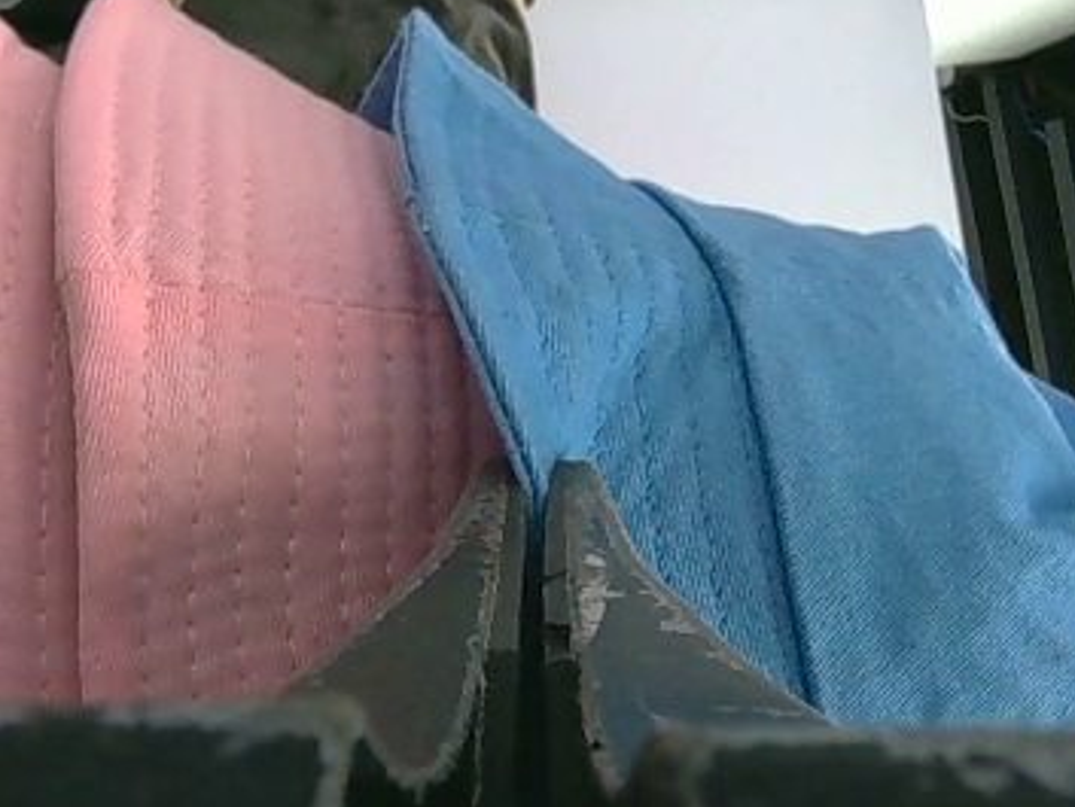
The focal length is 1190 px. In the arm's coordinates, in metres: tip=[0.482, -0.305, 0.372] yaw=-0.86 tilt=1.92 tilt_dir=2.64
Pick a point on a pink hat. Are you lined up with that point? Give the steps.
Pink hat: pixel (278, 406)
Where the gripper would land, going straight down: (532, 479)
Gap right in the picture ≈ -0.003 m
Gap up in the picture ≈ -0.017 m (as if seen from straight overhead; perspective puts the point's pixel above the landing spot)
Picture right, in the arm's axes = (cos(yaw), sin(yaw)) = (cos(-0.86), sin(-0.86)) = (0.652, -0.758)
Picture up, in the arm's axes = (-sin(yaw), cos(yaw)) = (0.758, 0.652)
Move = gap right × picture right + gap up × picture up = -0.003 × (0.652, -0.758) + (-0.017) × (0.758, 0.652) = (-0.015, -0.009) m
Target = tip + move = (0.482, -0.305) + (-0.015, -0.009) = (0.467, -0.314) m
Distance to move = √((-0.015)² + (-0.009)²) = 0.017 m
Lined up (within 0.02 m)? 0.017 < 0.02, so yes
